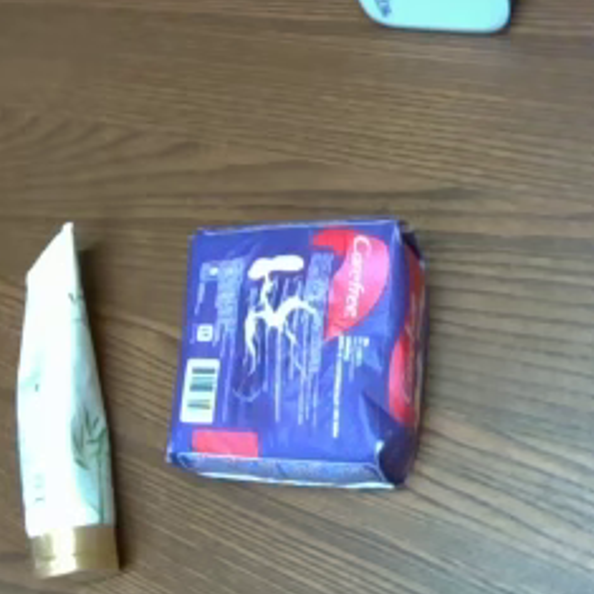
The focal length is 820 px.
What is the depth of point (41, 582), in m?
0.51
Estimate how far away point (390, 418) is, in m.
0.38
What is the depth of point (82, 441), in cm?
47.4
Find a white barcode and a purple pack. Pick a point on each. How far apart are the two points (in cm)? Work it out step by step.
White barcode: pixel (198, 405), depth ≈ 42.1 cm
Purple pack: pixel (304, 304), depth ≈ 40.0 cm
Difference across the image ≈ 7.3 cm
Depth difference = 42.1 − 40.0 = 2.1 cm
Distance = √(difference across the image² + depth difference²) = √(7.3² + 2.1²) = 7.6 cm
